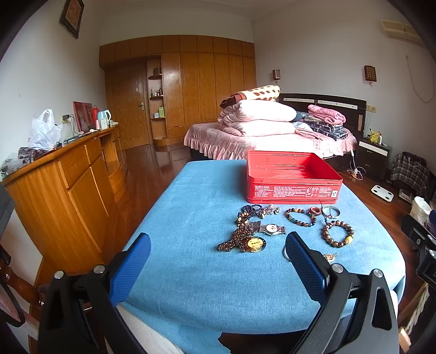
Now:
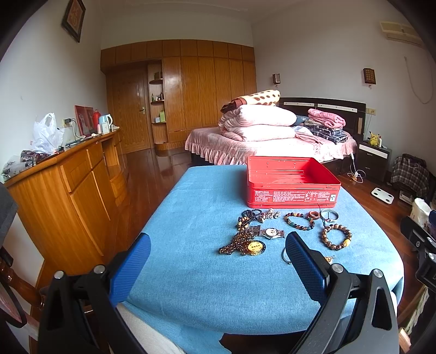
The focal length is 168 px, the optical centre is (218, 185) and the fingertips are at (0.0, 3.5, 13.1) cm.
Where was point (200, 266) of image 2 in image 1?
[198, 264]
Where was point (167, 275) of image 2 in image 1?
[165, 273]
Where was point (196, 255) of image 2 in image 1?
[195, 252]
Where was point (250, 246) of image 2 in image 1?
[249, 243]
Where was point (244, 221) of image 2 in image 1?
[243, 217]
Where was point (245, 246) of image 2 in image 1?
[245, 243]
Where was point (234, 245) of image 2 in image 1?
[233, 242]
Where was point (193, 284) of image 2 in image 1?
[191, 283]
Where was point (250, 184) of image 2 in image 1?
[250, 179]
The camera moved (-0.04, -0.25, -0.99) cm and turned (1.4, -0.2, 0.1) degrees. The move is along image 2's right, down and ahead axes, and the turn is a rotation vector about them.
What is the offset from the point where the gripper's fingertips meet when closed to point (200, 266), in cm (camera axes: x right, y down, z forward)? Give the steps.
Same point in image 1: (198, 264)
Lens distortion: small
Without the rotation = (198, 264) rotated by (-1.4, 0.2, -0.1) degrees = (199, 269)
Shift in y = 269 − 266 = 3 px, too small to triangulate
Estimated depth ≈ 25.2 cm
Right of the camera ≈ -2.9 cm
Down from the camera ≈ 13.4 cm
From the fingertips = (right, down, depth) − fingertips = (-2.9, 13.4, 25.2) − (0.0, 3.5, 13.1) = (-2.9, 9.9, 12.1) cm
Between the fingers? no
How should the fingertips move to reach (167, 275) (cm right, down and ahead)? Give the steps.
Same point in image 1: (165, 273)
Lens distortion: too large to triangulate
Estimated depth ≈ 23.4 cm
Right of the camera ≈ -8.1 cm
Down from the camera ≈ 14.5 cm
From the fingertips = (right, down, depth) − fingertips = (-8.1, 14.5, 23.4) − (0.0, 3.5, 13.1) = (-8.1, 11.0, 10.3) cm
Between the fingers? no
